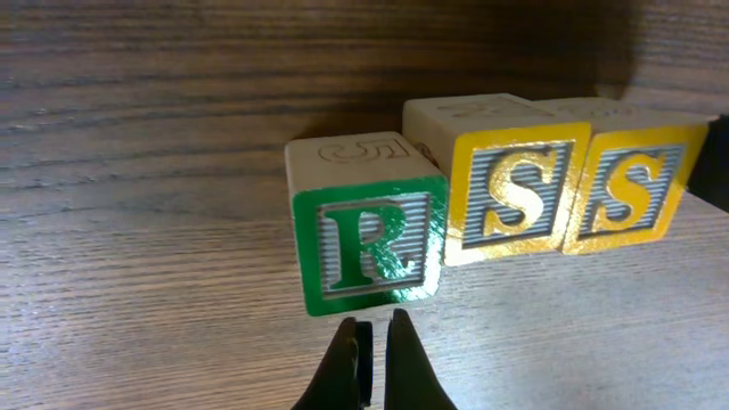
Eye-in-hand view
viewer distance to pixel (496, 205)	77 mm
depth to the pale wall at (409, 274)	no pale wall in this image
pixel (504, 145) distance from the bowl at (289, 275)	not in frame
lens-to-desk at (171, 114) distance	84 mm
